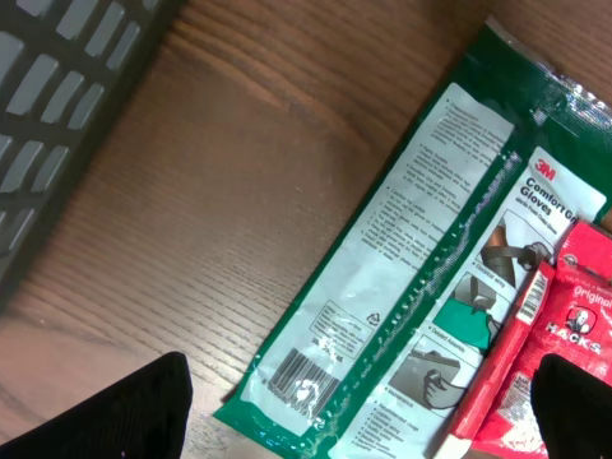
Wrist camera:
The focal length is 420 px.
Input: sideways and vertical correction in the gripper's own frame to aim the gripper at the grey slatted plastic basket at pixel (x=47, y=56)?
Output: left: 0.121 m; up: 0.063 m
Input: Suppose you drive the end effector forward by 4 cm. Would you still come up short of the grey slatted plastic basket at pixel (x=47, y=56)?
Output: yes
